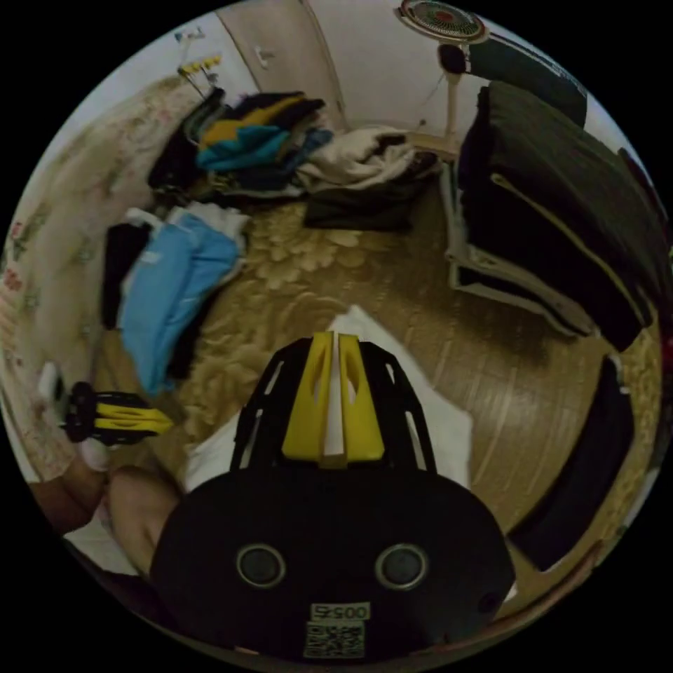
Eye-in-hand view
What's the distance from my viewpoint to the surface at <446, 324>? Approx. 10.3 inches.
what depth is the surface at <432, 352> at Approx. 10.0 inches.
camera to the surface at <257, 283> distance pls Approx. 14.3 inches.
Quick one: depth of the surface at <181, 259>? Approx. 12.1 inches.
How far from the camera would you say the surface at <250, 301> is? Approx. 14.0 inches.
how far away is the surface at <222, 328> from the camera in this shot Approx. 14.0 inches.
Give the depth of the surface at <265, 332> relative to the camera. Approx. 12.8 inches.
